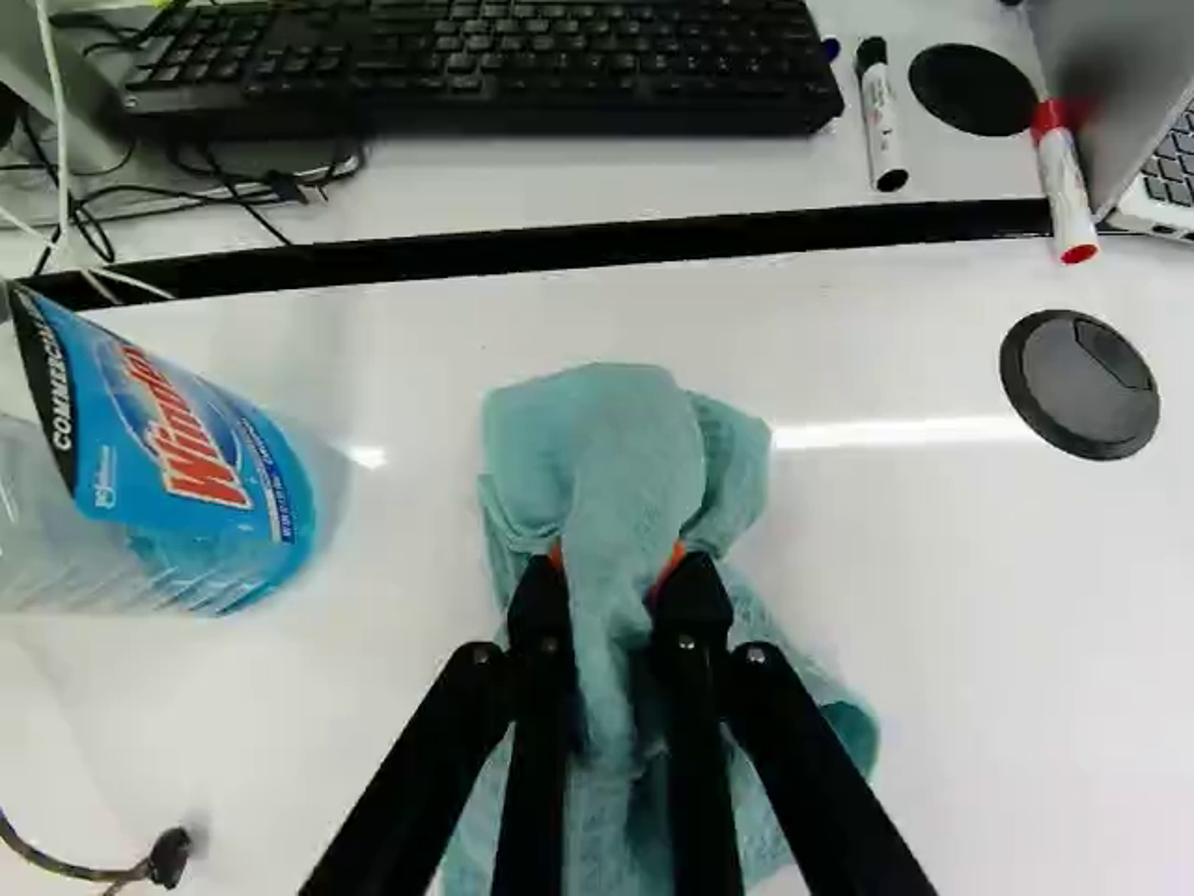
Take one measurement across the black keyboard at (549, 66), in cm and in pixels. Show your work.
Physical size ≈ 41.9 cm
Edges: (134, 71), (827, 64)
Size in the image = √((827 - 134)² + (71 - 64)²) = 693 px
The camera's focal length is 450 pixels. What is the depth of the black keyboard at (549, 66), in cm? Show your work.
Distance from the camera = focal length · physical size / size in the image = 450 · 41.9 / 693 = 27.2 cm
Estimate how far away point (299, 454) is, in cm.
23.1
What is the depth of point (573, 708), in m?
0.114
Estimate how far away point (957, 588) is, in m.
0.210
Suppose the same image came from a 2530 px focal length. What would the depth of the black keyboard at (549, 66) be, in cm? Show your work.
Distance from the camera = focal length · physical size / size in the image = 2530 · 41.9 / 693 = 153.0 cm
